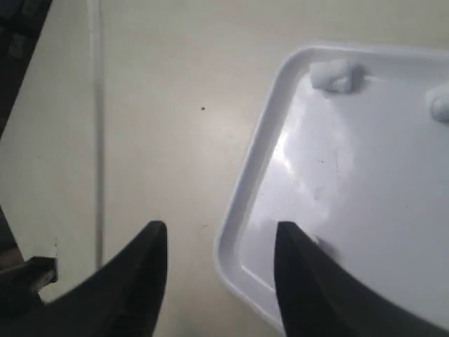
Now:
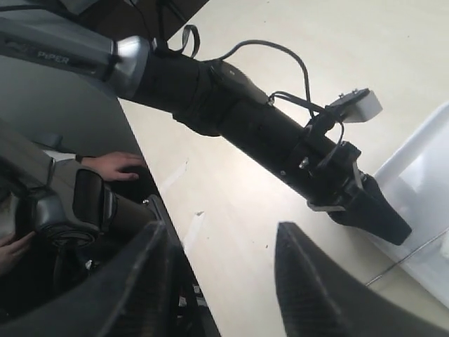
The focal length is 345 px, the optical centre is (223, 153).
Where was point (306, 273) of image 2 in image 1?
on the gripper
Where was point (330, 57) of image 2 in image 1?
[154, 46]
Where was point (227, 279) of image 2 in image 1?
out of view
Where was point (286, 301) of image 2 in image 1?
on the gripper
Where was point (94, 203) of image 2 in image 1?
out of view
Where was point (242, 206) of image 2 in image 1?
hidden
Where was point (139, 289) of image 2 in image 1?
on the gripper
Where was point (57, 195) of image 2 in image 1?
out of view
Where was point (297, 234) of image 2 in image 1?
on the gripper
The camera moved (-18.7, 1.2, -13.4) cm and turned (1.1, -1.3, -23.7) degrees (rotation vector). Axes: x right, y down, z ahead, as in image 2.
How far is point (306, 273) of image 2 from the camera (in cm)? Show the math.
Same point in image 1: it moves with the camera, so can't triangulate
Depth ≈ 8.6 cm
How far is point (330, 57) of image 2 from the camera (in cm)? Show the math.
Same point in image 1: (154, 46)
Lens distortion: small
Corrected for the turn = (154, 46) rotated by (-1.1, 1.3, 23.7) degrees = (209, 36)
Parallax in x = 209 − 330 = -121 px
Pixels from centre = 209 − 223 = -14 px
Depth = (focal length × move right − pixels from centre × move ahead) / parallax = (345 × (-18.7) − (-14) × (-13.4)) / (-121) = (-6451.5 − 187.6) / (-121) = -6639.1 / (-121) = 54.9 cm
